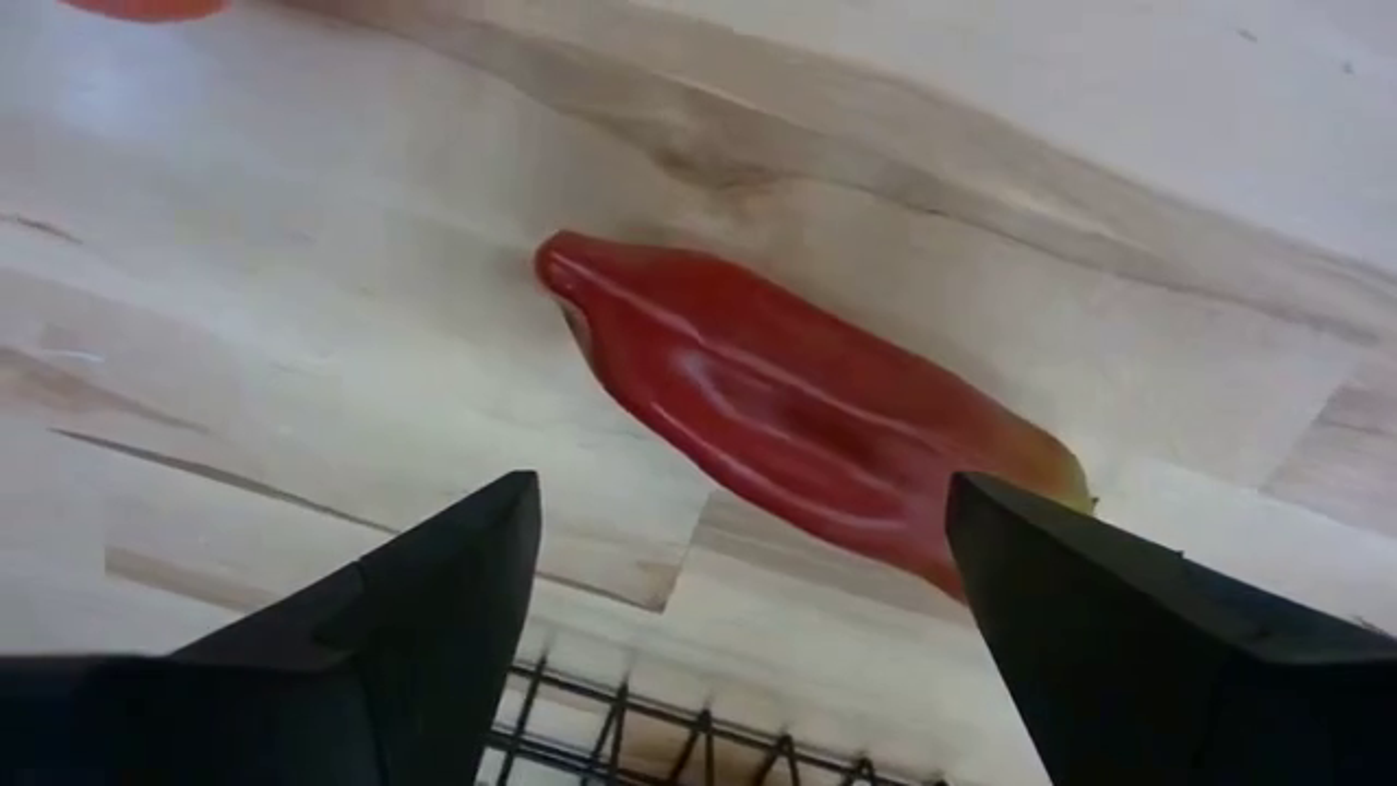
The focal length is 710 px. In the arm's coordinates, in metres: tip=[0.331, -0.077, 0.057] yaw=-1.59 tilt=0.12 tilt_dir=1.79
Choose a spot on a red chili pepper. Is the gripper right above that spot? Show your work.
Red chili pepper: pixel (821, 422)
Going straight down, the gripper lands at: (766, 412)
Gap right in the picture ≈ 0.011 m
Gap up in the picture ≈ -0.002 m
Picture right, in the arm's axes = (cos(yaw), sin(yaw)) = (cos(-1.59), sin(-1.59)) = (-0.019, -1.000)
Picture up, in the arm's axes = (-sin(yaw), cos(yaw)) = (1.000, -0.019)
Move = gap right · picture right + gap up · picture up = 0.011 · (-0.019, -1.000) + (-0.002) · (1.000, -0.019) = (-0.002, -0.011) m
Target = tip + move = (0.331, -0.077) + (-0.002, -0.011) = (0.329, -0.088) m
Length of the move = √((-0.002)² + (-0.011)²) = 0.011 m
Lined up (within 0.02 m)? 0.011 < 0.02, so yes
